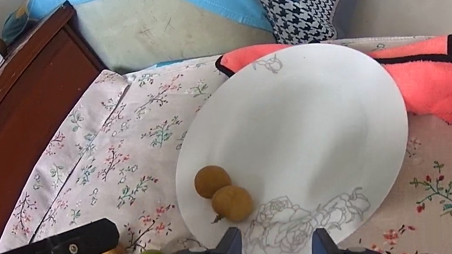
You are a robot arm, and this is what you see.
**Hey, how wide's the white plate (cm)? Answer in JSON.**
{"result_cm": 20.0}

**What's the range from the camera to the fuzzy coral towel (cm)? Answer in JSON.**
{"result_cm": 21.1}

